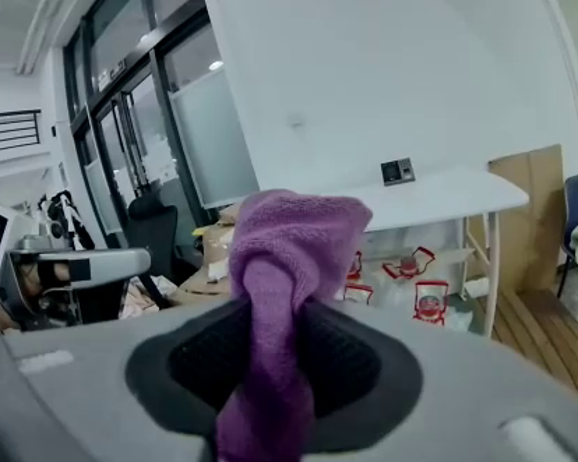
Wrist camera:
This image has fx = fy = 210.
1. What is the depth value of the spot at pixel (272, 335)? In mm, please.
106
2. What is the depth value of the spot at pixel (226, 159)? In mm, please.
1813
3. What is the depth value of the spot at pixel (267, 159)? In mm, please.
1363
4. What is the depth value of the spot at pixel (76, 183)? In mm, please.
2588
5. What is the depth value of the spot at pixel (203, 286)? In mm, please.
1131
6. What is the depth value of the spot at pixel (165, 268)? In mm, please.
1213
